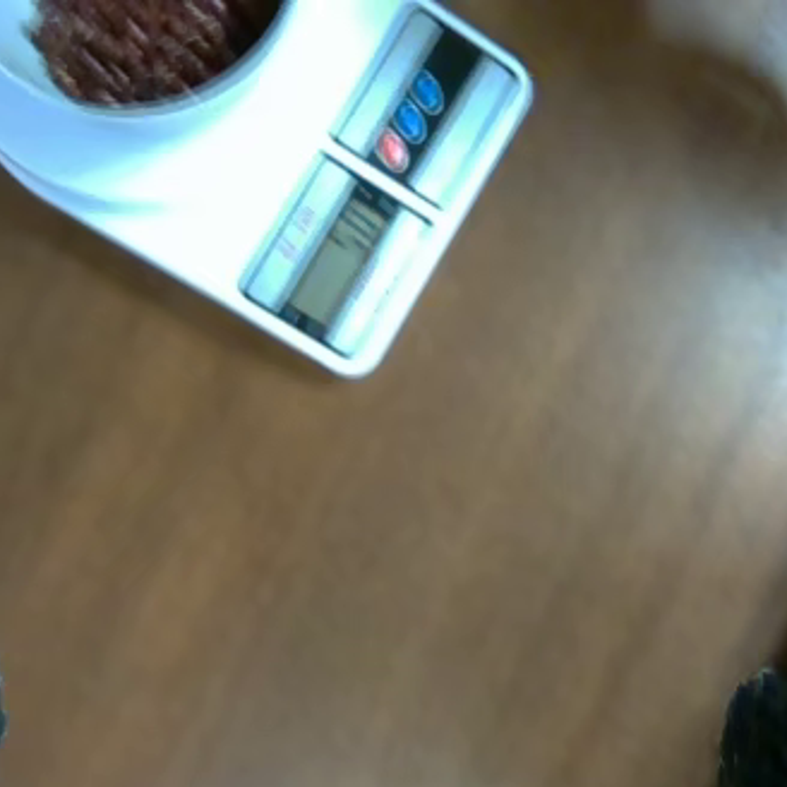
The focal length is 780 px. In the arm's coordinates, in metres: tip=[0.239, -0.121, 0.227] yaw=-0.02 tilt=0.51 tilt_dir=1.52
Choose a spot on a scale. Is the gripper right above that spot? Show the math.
Scale: pixel (286, 188)
Going straight down, the gripper lands at: (362, 541)
Offset right in the image ≈ -0.032 m
Offset up in the image ≈ 0.144 m
Image right, in the arm's axes = (cos(yaw), sin(yaw)) = (cos(-0.02), sin(-0.02)) = (1.000, -0.020)
Image up, in the arm's axes = (-sin(yaw), cos(yaw)) = (0.020, 1.000)
Move = offset right · image right + offset up · image up = -0.032 · (1.000, -0.020) + 0.144 · (0.020, 1.000) = (-0.029, 0.145) m
Goal = tip + move = (0.239, -0.121) + (-0.029, 0.145) = (0.210, 0.024) m
Distance to move = √((-0.029)² + 0.145²) = 0.148 m
Lined up (within 0.02 m)? 0.148 ≥ 0.02, so no
